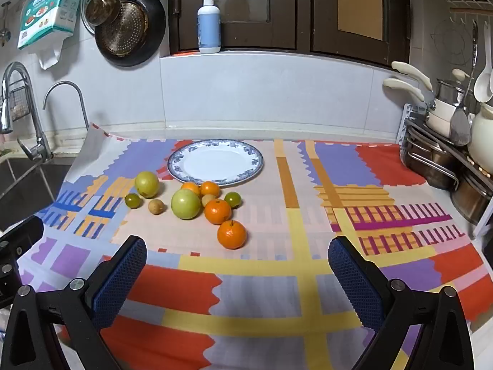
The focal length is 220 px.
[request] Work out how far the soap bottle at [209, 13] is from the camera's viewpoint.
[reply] 45.1 centimetres
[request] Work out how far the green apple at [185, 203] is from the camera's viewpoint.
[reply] 33.7 centimetres
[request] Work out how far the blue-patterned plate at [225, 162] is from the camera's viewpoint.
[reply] 51.2 centimetres
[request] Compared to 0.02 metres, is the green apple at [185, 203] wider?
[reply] Yep
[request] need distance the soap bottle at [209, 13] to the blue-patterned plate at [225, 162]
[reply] 38.3 centimetres
